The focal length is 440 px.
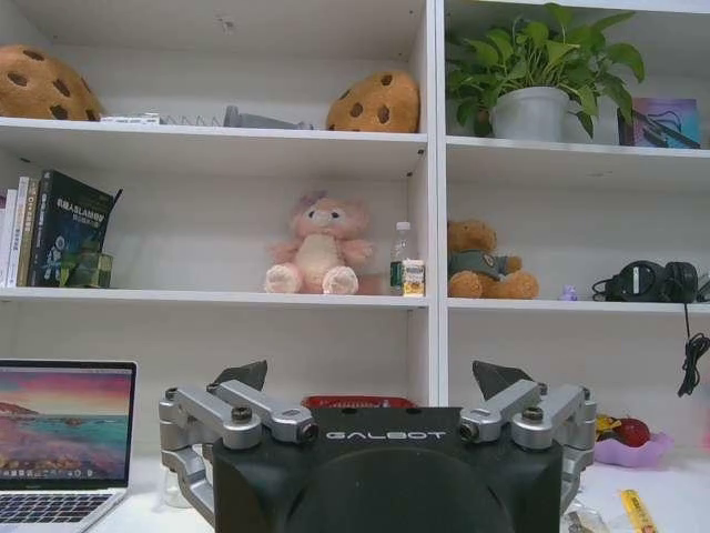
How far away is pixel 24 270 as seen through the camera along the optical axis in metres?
0.879

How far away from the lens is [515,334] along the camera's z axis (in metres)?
1.107

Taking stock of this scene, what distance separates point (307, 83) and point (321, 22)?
16.0 cm

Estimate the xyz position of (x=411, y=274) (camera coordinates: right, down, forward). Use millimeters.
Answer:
(125, 10, 905)

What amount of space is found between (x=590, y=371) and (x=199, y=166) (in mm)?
1108

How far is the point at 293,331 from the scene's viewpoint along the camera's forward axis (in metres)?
1.076

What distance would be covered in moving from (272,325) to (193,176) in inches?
17.13

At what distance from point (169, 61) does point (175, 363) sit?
79.0cm

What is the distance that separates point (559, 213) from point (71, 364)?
3.792 ft

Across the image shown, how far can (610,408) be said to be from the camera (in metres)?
1.095

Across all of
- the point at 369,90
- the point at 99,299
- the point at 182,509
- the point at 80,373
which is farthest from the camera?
the point at 369,90

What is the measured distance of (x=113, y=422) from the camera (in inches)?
27.78

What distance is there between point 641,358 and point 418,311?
63.7cm

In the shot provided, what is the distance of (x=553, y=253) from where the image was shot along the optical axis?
114.4 centimetres

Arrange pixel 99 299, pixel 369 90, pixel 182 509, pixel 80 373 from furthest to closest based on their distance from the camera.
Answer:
pixel 369 90 > pixel 99 299 > pixel 80 373 > pixel 182 509

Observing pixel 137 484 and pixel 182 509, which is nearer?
pixel 182 509

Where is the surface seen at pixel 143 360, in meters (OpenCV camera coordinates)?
(-0.500, 0.218, 1.044)

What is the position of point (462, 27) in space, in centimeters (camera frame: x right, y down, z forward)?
(26.8, -58.5, 103.9)

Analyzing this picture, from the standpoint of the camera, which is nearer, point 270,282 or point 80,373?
point 80,373

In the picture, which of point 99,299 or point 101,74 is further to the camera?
point 101,74

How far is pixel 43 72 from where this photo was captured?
943 mm

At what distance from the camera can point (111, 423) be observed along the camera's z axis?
0.705 m

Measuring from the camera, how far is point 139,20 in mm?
1044
